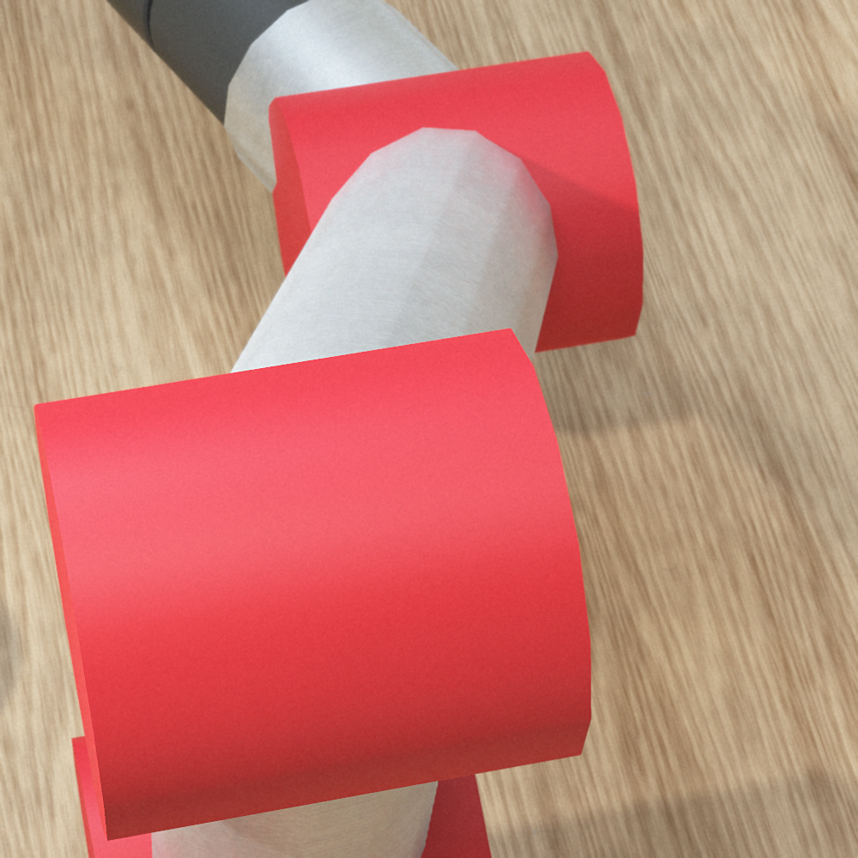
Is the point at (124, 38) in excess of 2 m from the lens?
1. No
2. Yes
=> 1
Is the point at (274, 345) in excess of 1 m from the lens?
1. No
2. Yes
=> 1
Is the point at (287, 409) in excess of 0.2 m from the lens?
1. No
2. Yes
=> 2
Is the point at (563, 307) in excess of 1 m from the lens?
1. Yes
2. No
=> 2
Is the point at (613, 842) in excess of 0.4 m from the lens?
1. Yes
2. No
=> 1
